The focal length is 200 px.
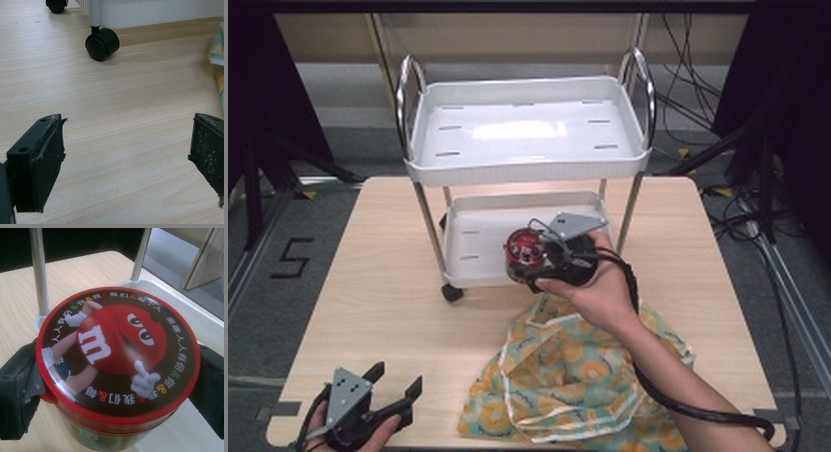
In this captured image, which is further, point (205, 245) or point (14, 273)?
point (205, 245)

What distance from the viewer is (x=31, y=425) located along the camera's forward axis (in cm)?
22.3

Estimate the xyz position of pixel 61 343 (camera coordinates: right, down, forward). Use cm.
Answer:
(-2.0, 0.1, 7.9)

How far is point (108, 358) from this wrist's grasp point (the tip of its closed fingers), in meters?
0.036

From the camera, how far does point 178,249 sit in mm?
2395

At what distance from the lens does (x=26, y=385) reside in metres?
0.073

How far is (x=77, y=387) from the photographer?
0.070 meters

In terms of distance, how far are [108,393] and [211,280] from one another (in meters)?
2.135

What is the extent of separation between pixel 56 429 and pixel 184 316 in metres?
0.237

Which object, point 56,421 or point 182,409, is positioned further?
point 182,409

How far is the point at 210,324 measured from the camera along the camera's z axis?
293mm

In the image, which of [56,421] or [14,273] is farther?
[14,273]

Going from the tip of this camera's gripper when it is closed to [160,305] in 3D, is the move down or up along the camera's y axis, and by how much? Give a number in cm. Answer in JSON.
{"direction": "up", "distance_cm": 2.2}

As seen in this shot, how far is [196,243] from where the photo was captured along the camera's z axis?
1.578m

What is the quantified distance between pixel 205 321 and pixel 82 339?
0.852 ft

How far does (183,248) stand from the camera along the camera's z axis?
2425 millimetres

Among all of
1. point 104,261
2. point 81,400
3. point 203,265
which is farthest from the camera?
point 203,265

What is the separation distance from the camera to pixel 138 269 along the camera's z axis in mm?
316

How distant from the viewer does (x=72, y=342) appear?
80mm

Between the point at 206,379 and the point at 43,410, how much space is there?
20.7cm

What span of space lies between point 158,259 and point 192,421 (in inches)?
84.44

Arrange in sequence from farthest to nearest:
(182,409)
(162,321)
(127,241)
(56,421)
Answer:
(127,241), (182,409), (56,421), (162,321)

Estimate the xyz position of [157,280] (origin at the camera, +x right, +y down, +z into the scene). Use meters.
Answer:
(0.107, -0.142, 0.498)

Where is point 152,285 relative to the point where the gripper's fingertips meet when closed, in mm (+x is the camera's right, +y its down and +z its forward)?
(66, -95, 224)

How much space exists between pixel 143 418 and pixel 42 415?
20.0 cm

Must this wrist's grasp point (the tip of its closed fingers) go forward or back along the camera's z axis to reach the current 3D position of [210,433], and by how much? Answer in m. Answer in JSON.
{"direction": "forward", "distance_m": 0.139}

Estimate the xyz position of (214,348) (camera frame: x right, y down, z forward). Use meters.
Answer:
(0.144, 0.013, 0.301)
